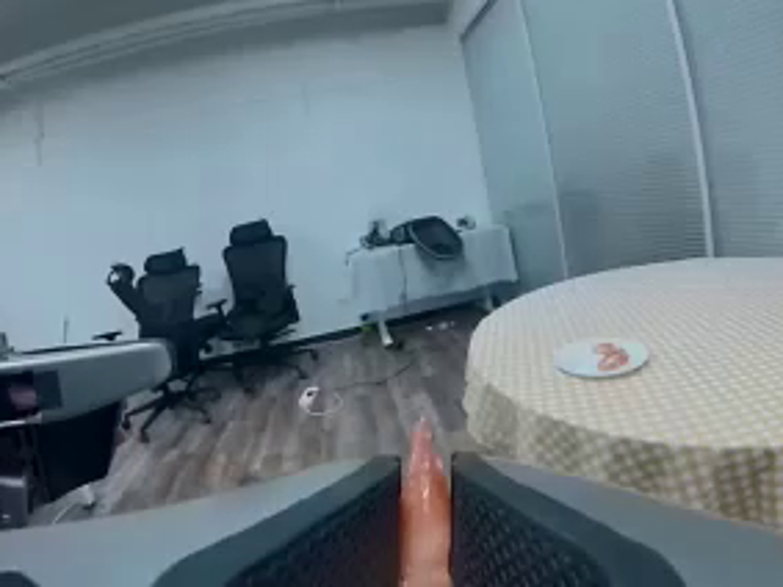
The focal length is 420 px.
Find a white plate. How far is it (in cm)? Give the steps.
Position in the image: (590, 355)
Opposite edges: (554, 358), (648, 358)
Span in the image = 648 - 554 = 94 px
Actual span: about 15.5 cm
Distance from the camera = focal length * actual span / span in the image = 420 * 15.5 / 94 = 69.3 cm
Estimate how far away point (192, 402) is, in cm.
252.4
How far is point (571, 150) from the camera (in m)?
2.167
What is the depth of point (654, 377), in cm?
55.8
